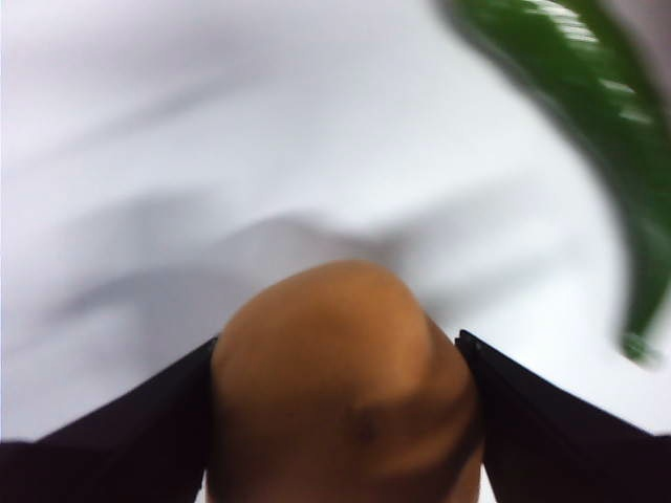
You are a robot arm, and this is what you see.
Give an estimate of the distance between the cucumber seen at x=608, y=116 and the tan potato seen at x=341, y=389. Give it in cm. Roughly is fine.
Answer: Estimated: 12 centimeters.
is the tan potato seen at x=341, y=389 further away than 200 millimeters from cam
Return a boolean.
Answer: False
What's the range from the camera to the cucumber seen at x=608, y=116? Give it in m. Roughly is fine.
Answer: About 0.15 meters from the camera.
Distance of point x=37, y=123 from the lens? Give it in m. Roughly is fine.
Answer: Around 0.15 meters.
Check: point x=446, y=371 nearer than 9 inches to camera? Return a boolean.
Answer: True
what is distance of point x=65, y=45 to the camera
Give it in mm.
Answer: It's 153 millimeters away.
